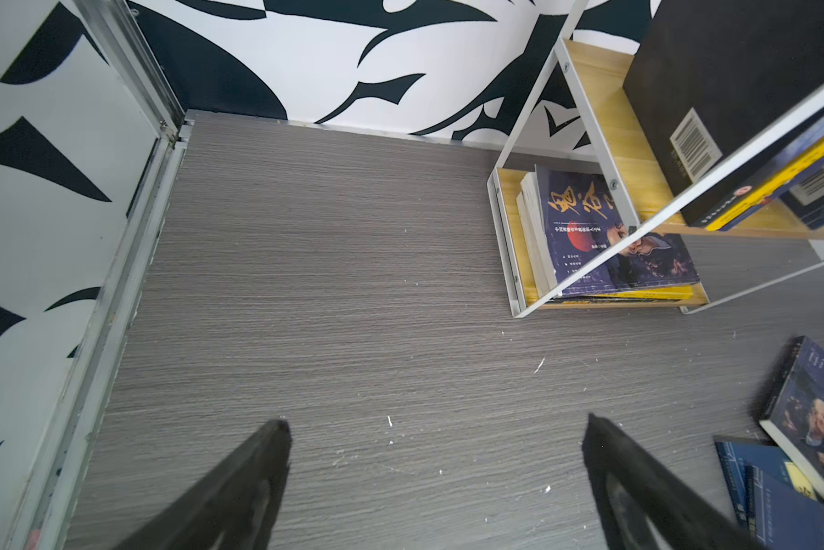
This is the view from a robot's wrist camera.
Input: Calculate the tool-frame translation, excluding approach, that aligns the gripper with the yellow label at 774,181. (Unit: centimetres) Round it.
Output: Move 20cm right and 5cm up.
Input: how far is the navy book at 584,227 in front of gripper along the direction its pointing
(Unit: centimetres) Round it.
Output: 28cm more.
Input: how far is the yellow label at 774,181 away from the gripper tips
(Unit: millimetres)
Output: I estimate 242mm.
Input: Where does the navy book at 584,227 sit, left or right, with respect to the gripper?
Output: right
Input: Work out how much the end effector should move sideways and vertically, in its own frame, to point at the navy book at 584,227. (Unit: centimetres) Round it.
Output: Move the gripper 18cm right and 4cm down.
